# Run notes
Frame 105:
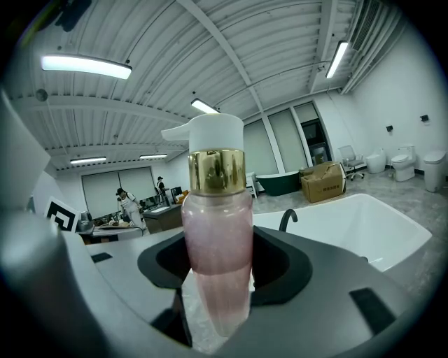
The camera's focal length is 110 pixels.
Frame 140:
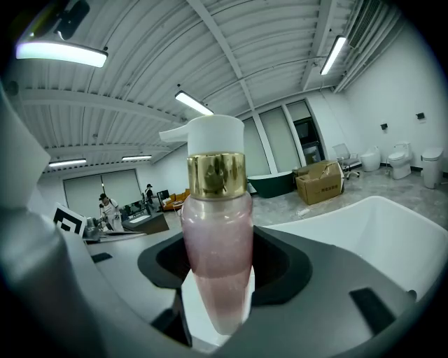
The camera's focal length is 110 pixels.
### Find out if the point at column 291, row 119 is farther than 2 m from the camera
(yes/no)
Yes

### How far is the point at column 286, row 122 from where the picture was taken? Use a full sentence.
The distance between the lens and the point at column 286, row 122 is 2.85 m.

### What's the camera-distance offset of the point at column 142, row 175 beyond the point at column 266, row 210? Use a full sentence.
The extra depth of the point at column 142, row 175 over the point at column 266, row 210 is 2.34 m.

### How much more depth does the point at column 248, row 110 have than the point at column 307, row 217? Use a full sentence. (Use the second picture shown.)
From the viewpoint, the point at column 248, row 110 is farther than the point at column 307, row 217 by approximately 1.55 m.

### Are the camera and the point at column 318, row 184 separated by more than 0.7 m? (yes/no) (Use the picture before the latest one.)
Yes

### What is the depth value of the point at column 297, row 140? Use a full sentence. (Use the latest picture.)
The range from the camera to the point at column 297, row 140 is 2.75 m.

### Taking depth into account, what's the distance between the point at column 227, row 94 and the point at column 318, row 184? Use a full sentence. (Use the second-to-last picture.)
As the crow flies, the point at column 227, row 94 to the point at column 318, row 184 is 2.79 m.

